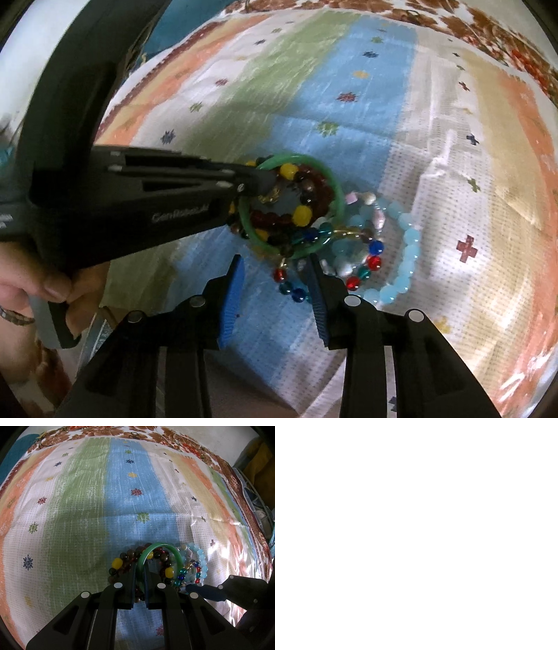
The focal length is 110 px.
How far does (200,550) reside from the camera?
165mm

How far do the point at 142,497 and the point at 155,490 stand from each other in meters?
0.038

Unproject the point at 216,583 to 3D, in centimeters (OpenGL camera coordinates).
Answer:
(15.1, -8.5, -15.4)

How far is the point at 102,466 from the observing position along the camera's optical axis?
0.183 m

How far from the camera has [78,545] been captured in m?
0.124

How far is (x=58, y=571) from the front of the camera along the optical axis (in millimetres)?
102

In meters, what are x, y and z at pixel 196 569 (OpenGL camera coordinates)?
(0.088, -0.045, -0.142)

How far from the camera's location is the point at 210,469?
409 mm

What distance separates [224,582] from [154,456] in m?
0.362

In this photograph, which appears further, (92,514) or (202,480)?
(202,480)

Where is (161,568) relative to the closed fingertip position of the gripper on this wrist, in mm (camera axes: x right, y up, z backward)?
(31, -5, -10)

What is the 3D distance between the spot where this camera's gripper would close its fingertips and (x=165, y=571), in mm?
35

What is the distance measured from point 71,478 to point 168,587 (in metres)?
0.238

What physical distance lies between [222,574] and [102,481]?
306mm

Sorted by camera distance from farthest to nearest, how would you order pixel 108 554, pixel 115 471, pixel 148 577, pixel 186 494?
pixel 186 494 > pixel 115 471 > pixel 108 554 > pixel 148 577

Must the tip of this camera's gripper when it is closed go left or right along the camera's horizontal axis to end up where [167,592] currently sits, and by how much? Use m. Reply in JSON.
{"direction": "right", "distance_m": 0.021}

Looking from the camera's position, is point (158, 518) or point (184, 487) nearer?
point (158, 518)

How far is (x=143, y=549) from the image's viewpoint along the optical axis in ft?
0.449

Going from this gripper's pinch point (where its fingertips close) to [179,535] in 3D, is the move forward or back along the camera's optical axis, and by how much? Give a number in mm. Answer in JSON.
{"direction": "forward", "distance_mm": 37}

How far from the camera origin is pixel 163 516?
0.170 meters

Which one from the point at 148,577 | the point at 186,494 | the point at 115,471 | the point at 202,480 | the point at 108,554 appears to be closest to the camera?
the point at 148,577

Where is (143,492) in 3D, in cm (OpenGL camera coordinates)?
(0.8, 8.8, -18.2)

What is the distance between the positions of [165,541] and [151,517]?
4.3 cm

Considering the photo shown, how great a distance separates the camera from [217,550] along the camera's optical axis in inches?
7.14

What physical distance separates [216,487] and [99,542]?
516 mm

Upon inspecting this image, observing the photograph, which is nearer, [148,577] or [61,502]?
[148,577]

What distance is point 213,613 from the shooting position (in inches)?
1.68
